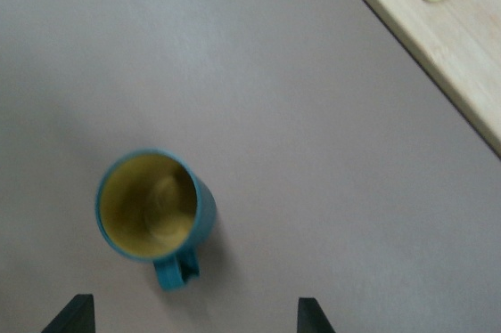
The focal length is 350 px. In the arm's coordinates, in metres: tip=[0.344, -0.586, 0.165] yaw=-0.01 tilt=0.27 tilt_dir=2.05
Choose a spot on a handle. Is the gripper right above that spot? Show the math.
Handle: at (175, 270)
Spot straight below the gripper: (231, 276)
Offset right in the image: about -0.033 m
Offset up in the image: about 0.014 m
Image right, in the arm's axes = (cos(yaw), sin(yaw)) = (cos(-0.01), sin(-0.01)) = (1.000, -0.010)
Image up, in the arm's axes = (-sin(yaw), cos(yaw)) = (0.010, 1.000)
Move = offset right * image right + offset up * image up = -0.033 * (1.000, -0.010) + 0.014 * (0.010, 1.000) = (-0.033, 0.014) m
Goal = tip + move = (0.344, -0.586) + (-0.033, 0.014) = (0.311, -0.572) m
Distance to move = sqrt((-0.033)^2 + 0.014^2) = 0.036 m
Lined up (within 0.02 m)? 0.036 >= 0.02, so no
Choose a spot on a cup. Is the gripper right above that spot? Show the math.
Cup: at (155, 208)
Spot straight below the gripper: (231, 276)
Offset right in the image: about -0.076 m
Offset up in the image: about 0.067 m
Image right, in the arm's axes = (cos(yaw), sin(yaw)) = (cos(-0.01), sin(-0.01)) = (1.000, -0.010)
Image up, in the arm's axes = (-sin(yaw), cos(yaw)) = (0.010, 1.000)
Move = offset right * image right + offset up * image up = -0.076 * (1.000, -0.010) + 0.067 * (0.010, 1.000) = (-0.075, 0.068) m
Goal = tip + move = (0.344, -0.586) + (-0.075, 0.068) = (0.269, -0.518) m
Distance to move = sqrt((-0.075)^2 + 0.068^2) = 0.101 m
Lined up (within 0.02 m)? 0.101 >= 0.02, so no
